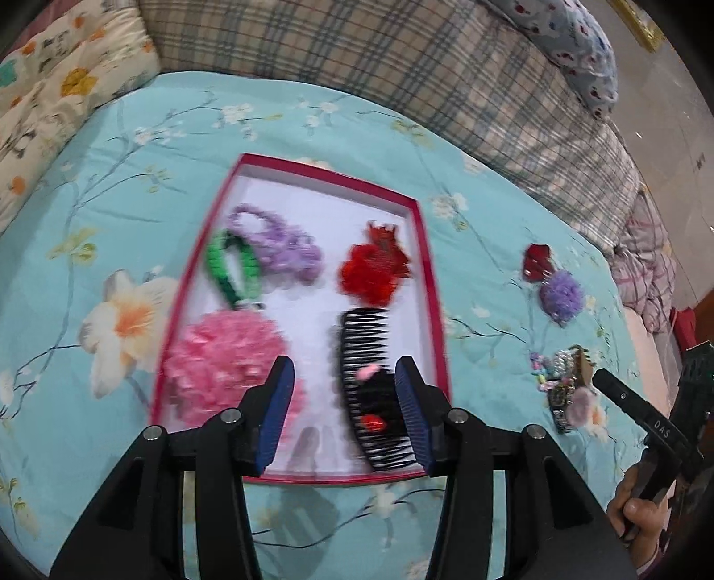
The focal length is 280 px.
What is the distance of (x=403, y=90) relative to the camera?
36.2cm

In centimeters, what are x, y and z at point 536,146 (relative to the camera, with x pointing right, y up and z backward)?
(41.3, 31.4, -42.2)

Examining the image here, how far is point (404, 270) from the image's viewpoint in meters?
0.279

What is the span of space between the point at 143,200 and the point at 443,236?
370mm

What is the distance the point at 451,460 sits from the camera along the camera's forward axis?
2.47 inches

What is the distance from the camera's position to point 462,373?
0.257 m

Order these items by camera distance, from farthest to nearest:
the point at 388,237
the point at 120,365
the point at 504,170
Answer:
the point at 504,170, the point at 388,237, the point at 120,365

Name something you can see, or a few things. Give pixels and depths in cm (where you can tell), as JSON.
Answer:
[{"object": "green tie", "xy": [232, 263]}, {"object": "turquoise floral sheet", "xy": [112, 223], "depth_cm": 19.5}, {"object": "red-rimmed tray", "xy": [429, 268], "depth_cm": 26.8}, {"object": "pink scrunchie", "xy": [223, 362], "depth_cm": 14.7}, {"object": "red flower clip", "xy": [373, 268], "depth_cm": 24.8}, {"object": "plaid bolster", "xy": [402, 67], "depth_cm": 32.6}]

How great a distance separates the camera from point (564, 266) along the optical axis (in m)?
0.403

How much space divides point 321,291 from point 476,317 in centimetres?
19.3

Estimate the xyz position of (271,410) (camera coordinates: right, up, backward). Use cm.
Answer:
(-2.4, -4.0, -8.6)

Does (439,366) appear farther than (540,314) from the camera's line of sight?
No

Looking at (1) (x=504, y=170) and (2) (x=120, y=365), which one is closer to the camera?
(2) (x=120, y=365)

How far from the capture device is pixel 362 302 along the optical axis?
24.9 cm

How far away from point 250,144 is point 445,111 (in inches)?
13.08

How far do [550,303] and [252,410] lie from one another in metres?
0.422

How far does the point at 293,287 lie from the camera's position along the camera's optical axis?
9.20 inches

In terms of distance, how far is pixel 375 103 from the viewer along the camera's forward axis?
39.0 centimetres
